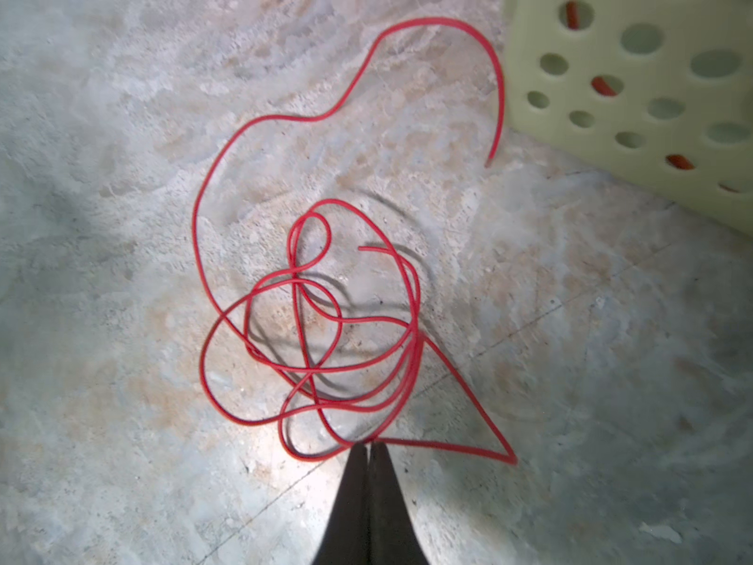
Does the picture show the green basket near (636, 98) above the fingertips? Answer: Yes
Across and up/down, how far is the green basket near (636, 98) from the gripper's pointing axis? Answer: 7.0 centimeters to the right; 9.0 centimeters up
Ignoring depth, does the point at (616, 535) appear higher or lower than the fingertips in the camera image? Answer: Lower
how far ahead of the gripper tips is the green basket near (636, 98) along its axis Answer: Approx. 2.9 centimeters
